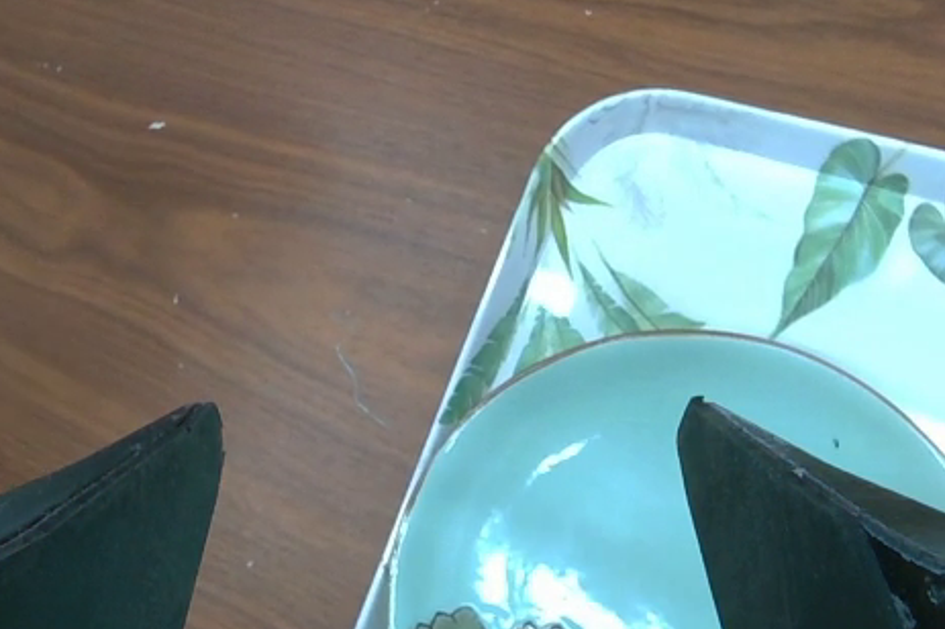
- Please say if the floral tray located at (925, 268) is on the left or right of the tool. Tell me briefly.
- right
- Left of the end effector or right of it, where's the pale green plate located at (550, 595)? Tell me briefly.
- Right, no doubt.
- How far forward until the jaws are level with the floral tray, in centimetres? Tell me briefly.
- About 10.7 cm, forward only.
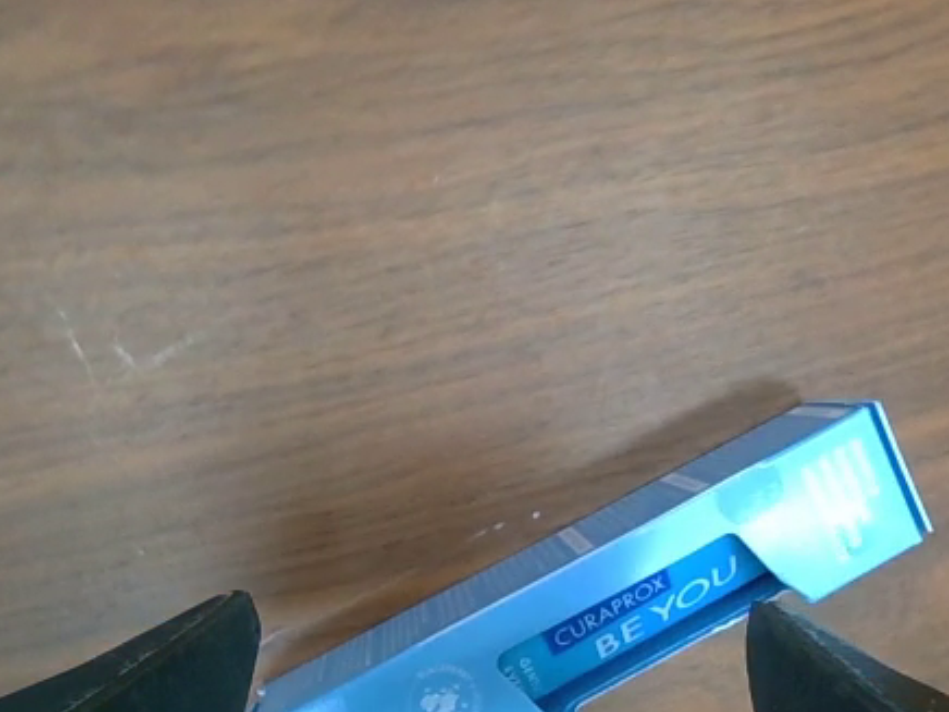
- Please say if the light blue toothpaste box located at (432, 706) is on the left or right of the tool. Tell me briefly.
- left
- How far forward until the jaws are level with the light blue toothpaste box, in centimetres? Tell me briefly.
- About 0.5 cm, forward only.
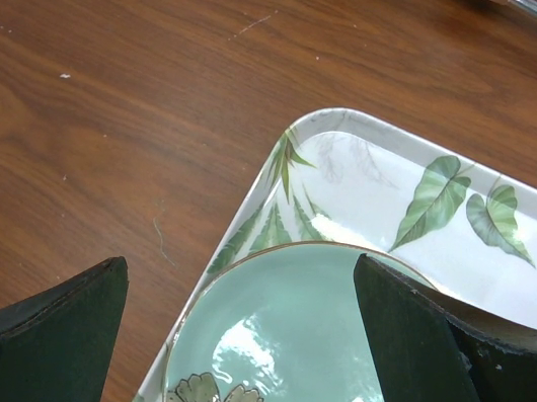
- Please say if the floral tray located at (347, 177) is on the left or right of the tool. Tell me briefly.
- right
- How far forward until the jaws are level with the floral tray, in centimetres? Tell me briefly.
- About 11.8 cm, forward only.
